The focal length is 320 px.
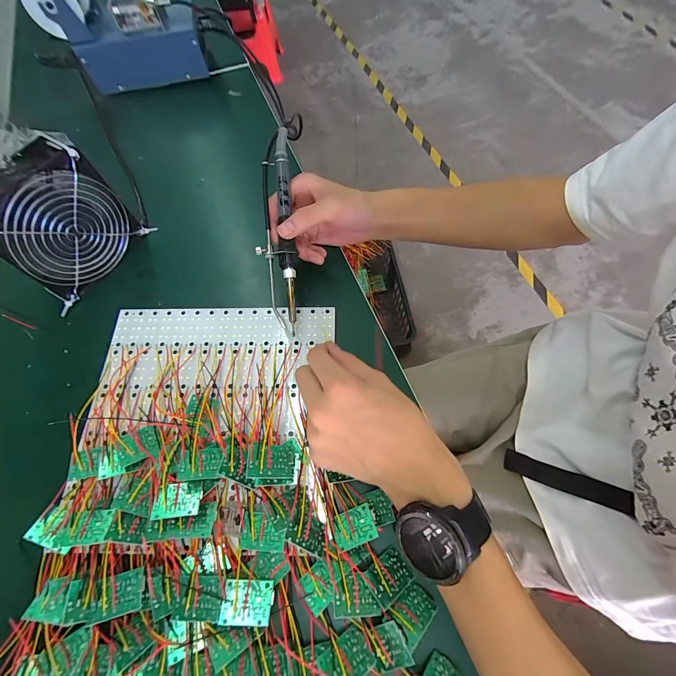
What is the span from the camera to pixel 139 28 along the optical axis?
1.573 feet

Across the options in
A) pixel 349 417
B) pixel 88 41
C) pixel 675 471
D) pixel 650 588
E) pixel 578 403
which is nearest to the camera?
pixel 349 417

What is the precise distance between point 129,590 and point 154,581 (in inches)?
0.69

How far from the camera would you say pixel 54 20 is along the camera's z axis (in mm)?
437

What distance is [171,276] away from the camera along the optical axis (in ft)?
1.28

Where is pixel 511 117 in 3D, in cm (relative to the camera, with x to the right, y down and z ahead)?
(88.5, -112.6, 164.0)

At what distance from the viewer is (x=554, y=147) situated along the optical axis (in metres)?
1.53

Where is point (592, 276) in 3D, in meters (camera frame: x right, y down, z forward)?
(0.986, -0.240, 1.243)

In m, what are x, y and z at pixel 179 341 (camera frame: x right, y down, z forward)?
(-0.168, 0.004, 0.342)

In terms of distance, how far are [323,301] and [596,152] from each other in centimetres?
189.1

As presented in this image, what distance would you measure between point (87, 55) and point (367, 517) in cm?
72.0

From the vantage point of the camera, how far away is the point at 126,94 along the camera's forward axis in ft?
1.72

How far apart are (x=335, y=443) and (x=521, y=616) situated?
17.4cm

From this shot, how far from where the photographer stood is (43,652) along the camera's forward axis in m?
0.23

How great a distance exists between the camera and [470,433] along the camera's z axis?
0.43 metres

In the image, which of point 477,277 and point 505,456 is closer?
point 505,456

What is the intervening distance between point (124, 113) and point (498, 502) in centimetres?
80.4

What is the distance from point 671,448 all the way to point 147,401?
1.532 ft

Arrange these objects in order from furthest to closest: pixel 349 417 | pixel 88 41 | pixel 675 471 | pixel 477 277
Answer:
pixel 477 277 → pixel 88 41 → pixel 675 471 → pixel 349 417

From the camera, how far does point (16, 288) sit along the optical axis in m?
0.37

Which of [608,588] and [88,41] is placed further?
[88,41]

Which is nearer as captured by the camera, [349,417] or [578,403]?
[349,417]

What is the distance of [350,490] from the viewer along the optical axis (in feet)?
0.92
